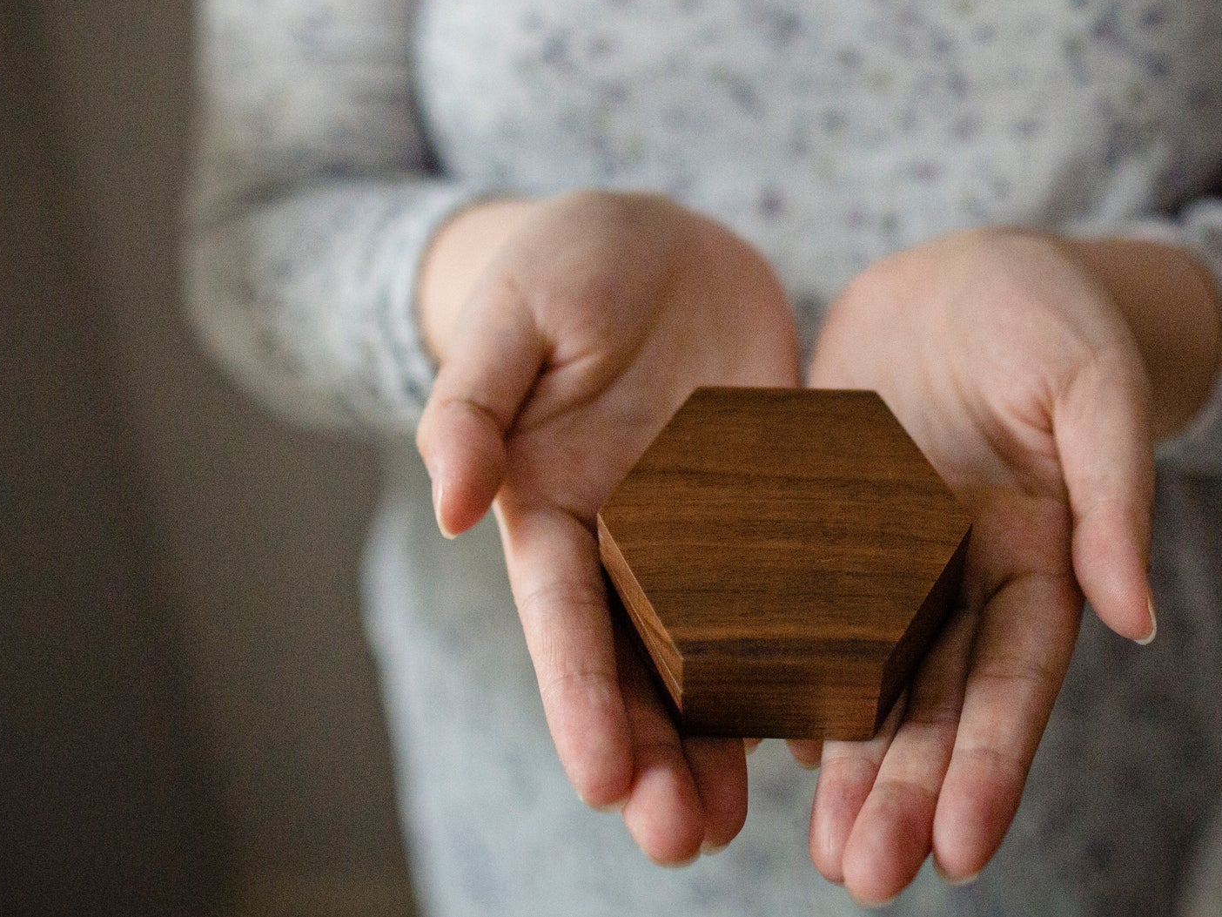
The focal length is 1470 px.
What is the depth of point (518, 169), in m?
0.433
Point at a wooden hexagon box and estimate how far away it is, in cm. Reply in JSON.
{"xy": [784, 562], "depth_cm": 29.9}
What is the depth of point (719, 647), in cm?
28.4
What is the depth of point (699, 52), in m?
0.411
